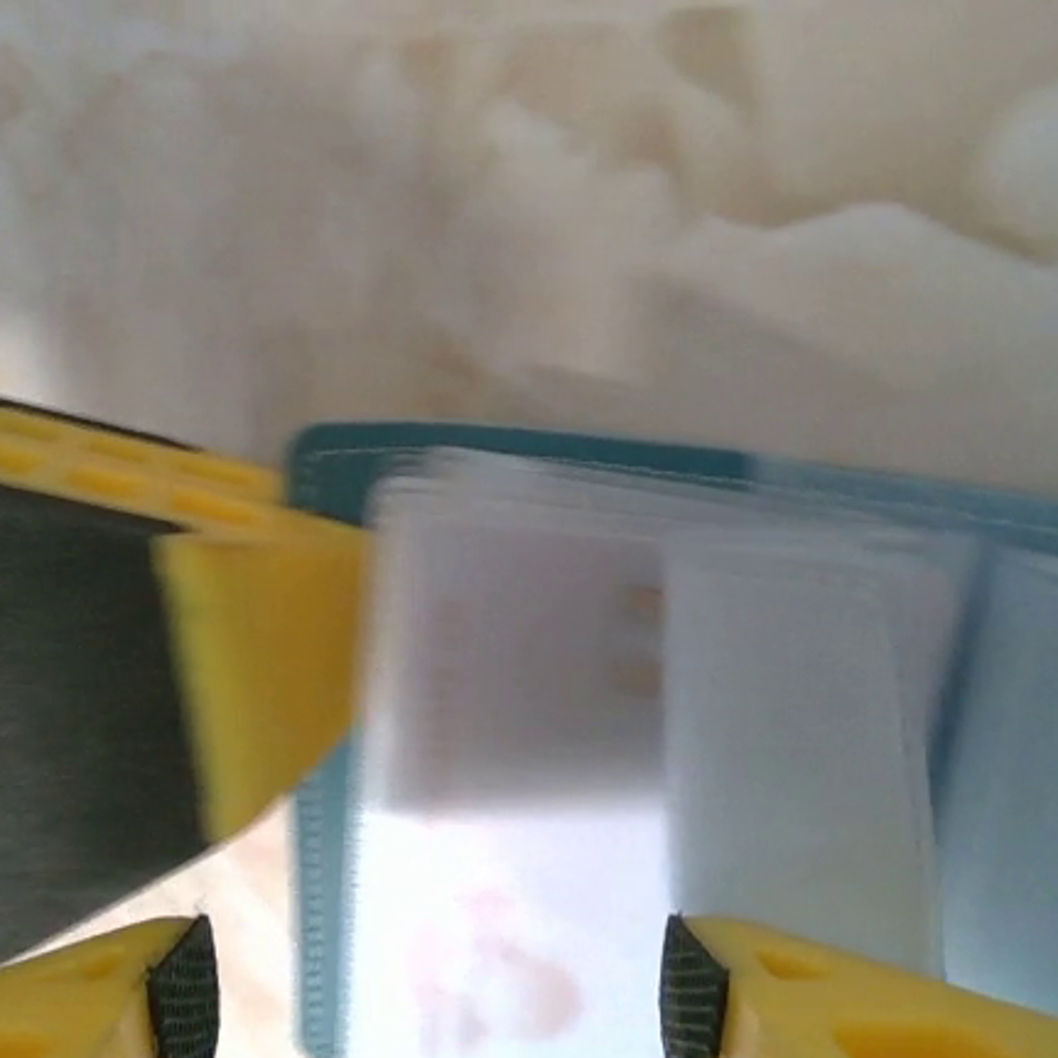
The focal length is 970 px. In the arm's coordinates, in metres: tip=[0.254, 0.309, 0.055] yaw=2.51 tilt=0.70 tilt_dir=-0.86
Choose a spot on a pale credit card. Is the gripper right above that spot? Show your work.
Pale credit card: pixel (509, 983)
Where the gripper would land: (553, 872)
Offset right in the image ≈ -0.004 m
Offset up in the image ≈ -0.015 m
Image right, in the arm's axes = (cos(yaw), sin(yaw)) = (cos(2.51), sin(2.51)) = (-0.807, 0.590)
Image up, in the arm's axes = (-sin(yaw), cos(yaw)) = (-0.590, -0.807)
Move = offset right * image right + offset up * image up = -0.004 * (-0.807, 0.590) + (-0.015) * (-0.590, -0.807) = (0.012, 0.010) m
Goal = tip + move = (0.254, 0.309) + (0.012, 0.010) = (0.266, 0.319) m
Length of the move = sqrt(0.012^2 + 0.010^2) = 0.016 m
Lined up (within 0.02 m)? 0.016 < 0.02, so yes
